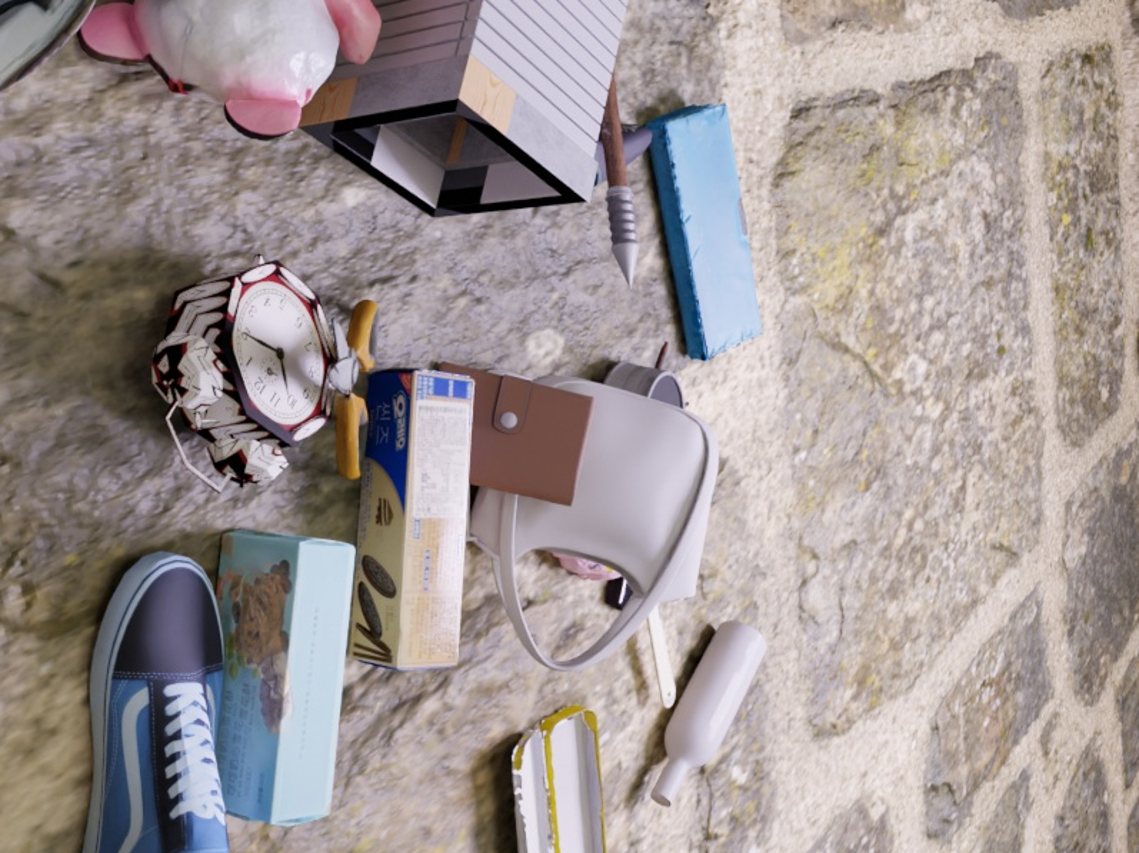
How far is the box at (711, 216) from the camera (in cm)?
123.6
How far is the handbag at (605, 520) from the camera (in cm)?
102.7
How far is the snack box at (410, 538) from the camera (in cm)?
92.0
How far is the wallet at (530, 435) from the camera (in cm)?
97.4
